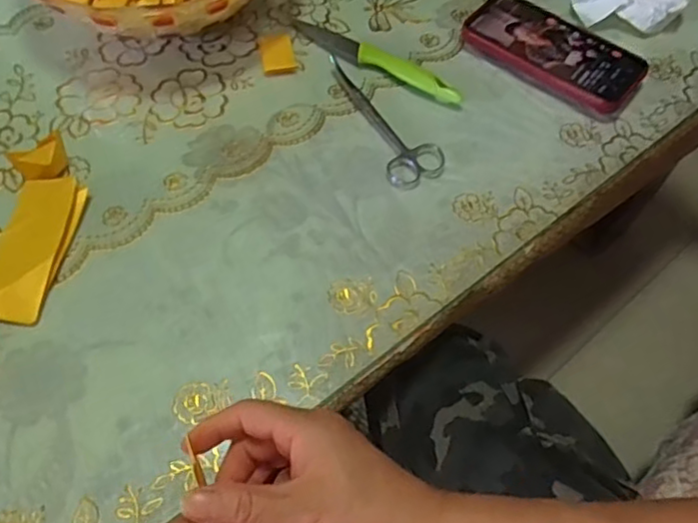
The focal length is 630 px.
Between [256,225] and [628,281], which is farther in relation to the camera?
[628,281]

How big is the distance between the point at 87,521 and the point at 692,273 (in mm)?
1036

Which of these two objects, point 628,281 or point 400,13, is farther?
point 628,281

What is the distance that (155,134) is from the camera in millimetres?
547

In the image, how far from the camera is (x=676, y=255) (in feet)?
3.611

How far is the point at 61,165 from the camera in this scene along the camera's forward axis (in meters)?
0.511

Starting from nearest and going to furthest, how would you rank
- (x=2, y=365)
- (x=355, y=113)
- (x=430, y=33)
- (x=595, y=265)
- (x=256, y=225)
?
1. (x=2, y=365)
2. (x=256, y=225)
3. (x=355, y=113)
4. (x=430, y=33)
5. (x=595, y=265)

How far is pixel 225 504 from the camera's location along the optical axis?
277 millimetres

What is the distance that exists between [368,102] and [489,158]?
119 millimetres

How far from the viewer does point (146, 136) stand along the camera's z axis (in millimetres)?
545

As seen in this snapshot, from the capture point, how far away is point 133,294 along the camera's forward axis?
1.518 feet

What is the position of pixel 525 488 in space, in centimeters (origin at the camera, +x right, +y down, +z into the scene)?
(12.3, 15.8, 43.6)

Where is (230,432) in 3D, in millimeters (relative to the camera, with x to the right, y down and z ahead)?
(-61, 87, 319)

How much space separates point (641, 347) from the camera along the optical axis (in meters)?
0.978

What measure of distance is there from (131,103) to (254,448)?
0.368 metres

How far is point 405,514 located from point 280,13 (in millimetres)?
516

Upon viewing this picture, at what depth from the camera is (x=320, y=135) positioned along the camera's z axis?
552 millimetres

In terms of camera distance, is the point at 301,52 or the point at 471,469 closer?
the point at 471,469

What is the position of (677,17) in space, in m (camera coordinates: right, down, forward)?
(0.333, -0.247, 0.636)

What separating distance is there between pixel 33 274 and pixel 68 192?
0.247 feet

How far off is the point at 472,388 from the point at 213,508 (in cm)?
27.0

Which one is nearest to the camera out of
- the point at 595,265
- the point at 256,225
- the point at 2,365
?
the point at 2,365

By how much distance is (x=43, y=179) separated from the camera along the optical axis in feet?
1.658
